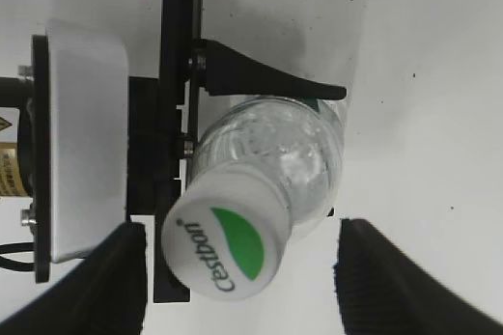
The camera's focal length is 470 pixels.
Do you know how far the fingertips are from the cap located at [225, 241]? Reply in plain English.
The distance separating the cap located at [225, 241] from the fingertips is 7 mm.

